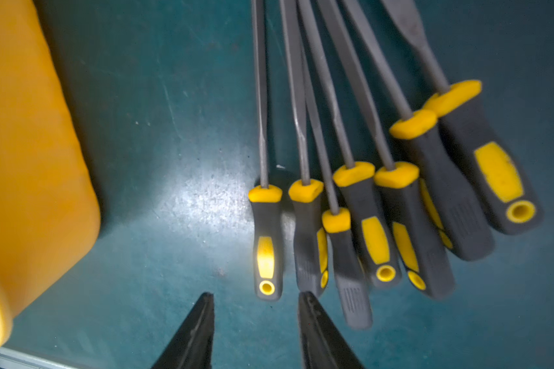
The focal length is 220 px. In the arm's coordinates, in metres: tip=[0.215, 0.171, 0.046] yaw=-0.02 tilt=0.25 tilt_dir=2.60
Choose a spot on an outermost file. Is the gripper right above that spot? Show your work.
Outermost file: at (264, 243)
Spot straight below the gripper: (255, 273)
Gap right in the image ≈ 0.004 m
Gap up in the image ≈ 0.016 m
Image right, in the arm's axes = (cos(yaw), sin(yaw)) = (cos(-0.02), sin(-0.02)) = (1.000, -0.020)
Image up, in the arm's axes = (-sin(yaw), cos(yaw)) = (0.020, 1.000)
Move = gap right × image right + gap up × image up = 0.004 × (1.000, -0.020) + 0.016 × (0.020, 1.000) = (0.004, 0.016) m
Goal = tip + move = (0.215, 0.171) + (0.004, 0.016) = (0.219, 0.187) m
Length of the move = √(0.004² + 0.016²) = 0.016 m
Lined up (within 0.02 m)? 0.016 < 0.02, so yes
